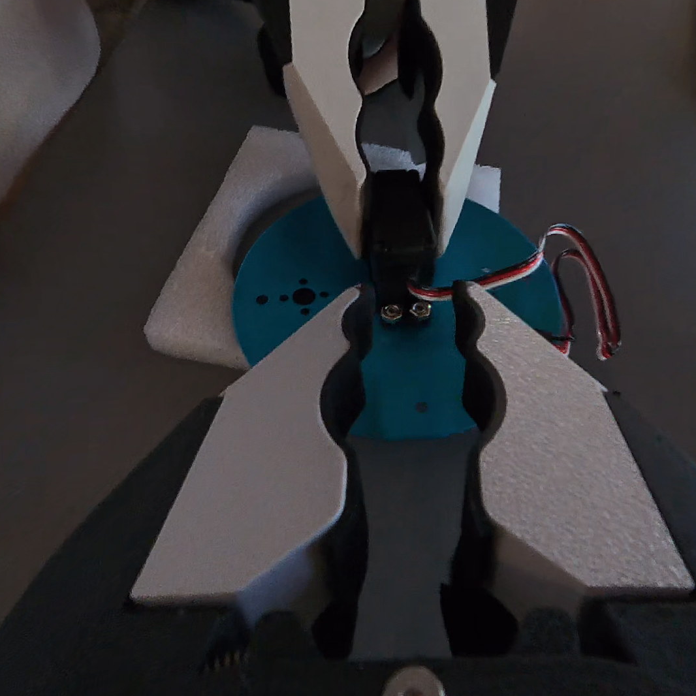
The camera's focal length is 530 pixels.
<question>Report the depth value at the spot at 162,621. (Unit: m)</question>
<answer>0.066</answer>
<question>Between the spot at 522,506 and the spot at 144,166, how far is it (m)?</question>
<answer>0.241</answer>
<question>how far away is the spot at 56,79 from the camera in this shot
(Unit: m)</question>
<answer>0.276</answer>
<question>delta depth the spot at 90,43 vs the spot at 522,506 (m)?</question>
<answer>0.226</answer>
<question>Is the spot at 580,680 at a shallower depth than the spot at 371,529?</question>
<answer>yes</answer>
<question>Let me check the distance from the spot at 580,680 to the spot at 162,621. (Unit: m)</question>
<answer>0.046</answer>
